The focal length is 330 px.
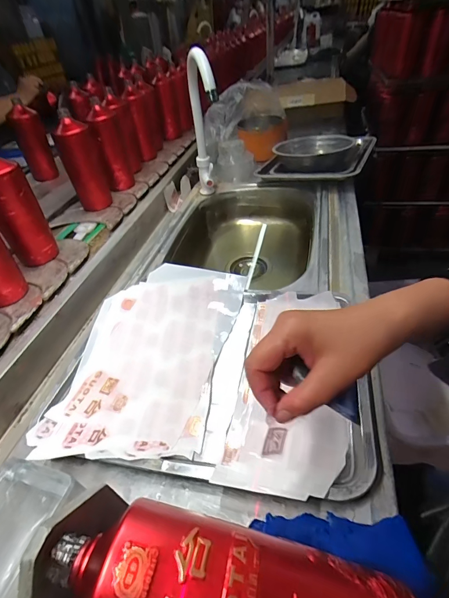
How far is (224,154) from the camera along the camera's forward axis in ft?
2.943

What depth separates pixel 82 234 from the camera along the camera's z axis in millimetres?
779

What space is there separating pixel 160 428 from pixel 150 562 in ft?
0.683

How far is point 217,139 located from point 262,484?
0.964m

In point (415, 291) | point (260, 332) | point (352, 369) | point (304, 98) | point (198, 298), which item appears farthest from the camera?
point (304, 98)

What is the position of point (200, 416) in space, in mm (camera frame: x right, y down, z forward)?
(-29, 138, 391)

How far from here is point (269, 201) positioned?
896 mm

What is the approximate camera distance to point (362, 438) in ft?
1.080

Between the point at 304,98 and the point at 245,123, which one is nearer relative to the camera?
the point at 245,123

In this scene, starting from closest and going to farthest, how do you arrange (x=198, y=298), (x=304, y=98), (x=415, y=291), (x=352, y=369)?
(x=352, y=369) → (x=415, y=291) → (x=198, y=298) → (x=304, y=98)

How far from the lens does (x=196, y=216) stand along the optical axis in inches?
34.50

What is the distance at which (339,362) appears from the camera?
247mm

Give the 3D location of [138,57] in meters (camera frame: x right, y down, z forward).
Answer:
(-0.606, -1.706, 2.347)

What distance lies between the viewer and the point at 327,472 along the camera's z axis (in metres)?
0.317

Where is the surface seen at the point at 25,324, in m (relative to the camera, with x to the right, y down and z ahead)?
(-0.320, 0.041, 0.535)

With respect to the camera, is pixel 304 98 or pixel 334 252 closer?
pixel 334 252

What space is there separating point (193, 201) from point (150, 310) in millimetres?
441

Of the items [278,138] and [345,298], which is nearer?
[345,298]

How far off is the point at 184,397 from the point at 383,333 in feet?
0.837

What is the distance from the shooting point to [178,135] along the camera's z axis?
125.2cm

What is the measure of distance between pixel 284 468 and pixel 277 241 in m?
0.630

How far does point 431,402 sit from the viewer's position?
106.0 centimetres

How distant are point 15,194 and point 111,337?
1.037 feet
